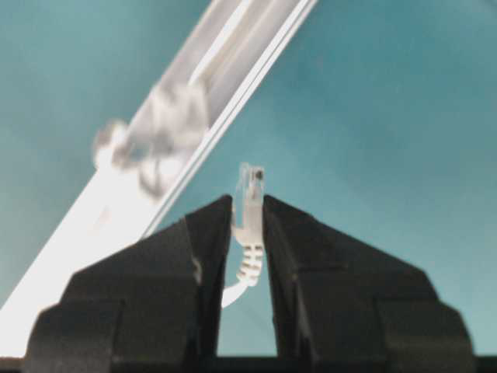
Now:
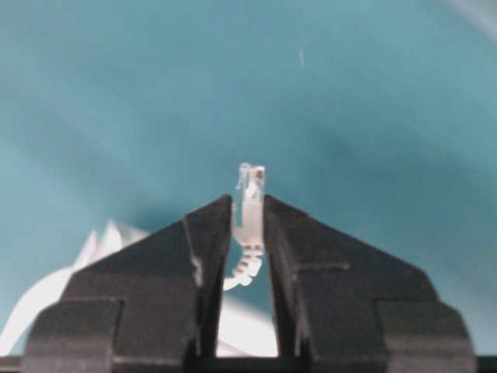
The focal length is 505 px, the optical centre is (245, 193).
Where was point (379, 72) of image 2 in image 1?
out of view
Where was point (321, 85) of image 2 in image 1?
out of view
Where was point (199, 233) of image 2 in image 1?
on the gripper
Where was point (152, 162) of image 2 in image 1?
out of view
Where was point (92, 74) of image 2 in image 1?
out of view
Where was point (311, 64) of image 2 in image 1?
out of view
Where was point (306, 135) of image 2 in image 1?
out of view
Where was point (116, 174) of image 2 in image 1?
out of view
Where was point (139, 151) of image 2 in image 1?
out of view
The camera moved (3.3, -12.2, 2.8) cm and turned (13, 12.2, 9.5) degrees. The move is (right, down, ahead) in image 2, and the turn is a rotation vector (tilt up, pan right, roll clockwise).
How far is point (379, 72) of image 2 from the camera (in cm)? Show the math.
In image 1: out of view, so can't triangulate
Depth ≈ 25.6 cm
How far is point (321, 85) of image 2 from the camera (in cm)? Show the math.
In image 1: out of view, so can't triangulate
Depth ≈ 25.1 cm
